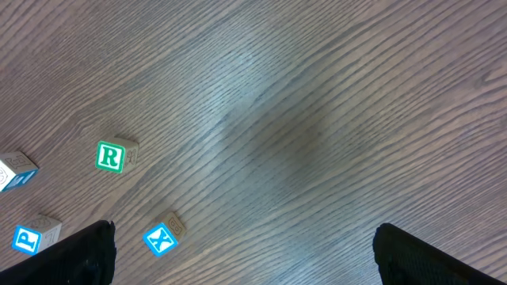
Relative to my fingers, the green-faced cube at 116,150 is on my left.
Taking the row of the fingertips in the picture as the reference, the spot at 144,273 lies below it.
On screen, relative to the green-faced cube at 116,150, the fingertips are lower.
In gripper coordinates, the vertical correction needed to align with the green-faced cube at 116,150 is 4.8 cm down.
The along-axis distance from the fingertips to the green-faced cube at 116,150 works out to 16.6 cm.
